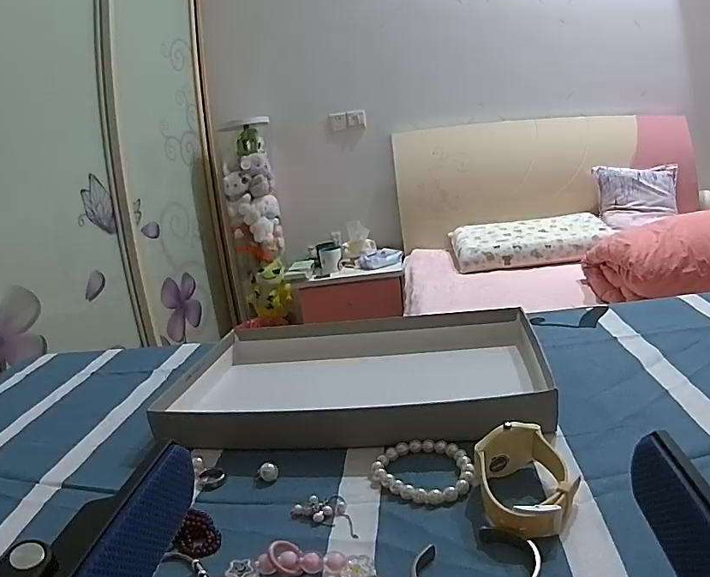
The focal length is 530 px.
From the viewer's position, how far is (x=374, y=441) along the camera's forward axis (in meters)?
0.376

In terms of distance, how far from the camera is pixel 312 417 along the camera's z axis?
37.8 centimetres

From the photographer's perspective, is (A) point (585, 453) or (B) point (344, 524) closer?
(B) point (344, 524)

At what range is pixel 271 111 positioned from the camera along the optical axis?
7.922 ft

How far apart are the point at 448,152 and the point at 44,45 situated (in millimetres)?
1724

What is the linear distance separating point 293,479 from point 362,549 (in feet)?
0.310

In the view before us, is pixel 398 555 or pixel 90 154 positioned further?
pixel 90 154

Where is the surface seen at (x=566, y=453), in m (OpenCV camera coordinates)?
(0.141, 0.113, 0.326)

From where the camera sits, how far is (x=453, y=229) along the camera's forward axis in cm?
236.8

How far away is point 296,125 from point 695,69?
2039 mm

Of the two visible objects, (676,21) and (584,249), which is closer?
(584,249)

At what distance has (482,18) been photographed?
220.5cm

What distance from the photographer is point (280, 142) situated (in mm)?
2444

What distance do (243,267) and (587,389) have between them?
2136mm

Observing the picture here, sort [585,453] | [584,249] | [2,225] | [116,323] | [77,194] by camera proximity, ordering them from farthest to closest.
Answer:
[584,249]
[116,323]
[77,194]
[2,225]
[585,453]

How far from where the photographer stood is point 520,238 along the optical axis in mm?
2031

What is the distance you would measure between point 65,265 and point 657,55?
2.676 metres

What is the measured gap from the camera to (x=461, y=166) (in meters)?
2.315

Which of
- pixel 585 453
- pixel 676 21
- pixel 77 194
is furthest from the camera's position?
pixel 676 21

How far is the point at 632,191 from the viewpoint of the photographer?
2113 millimetres

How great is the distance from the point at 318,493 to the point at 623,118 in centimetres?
243.2

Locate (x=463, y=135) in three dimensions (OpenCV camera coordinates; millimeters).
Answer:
(483, -693, 2294)

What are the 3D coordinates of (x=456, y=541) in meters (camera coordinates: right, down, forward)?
(0.053, 0.141, 0.267)
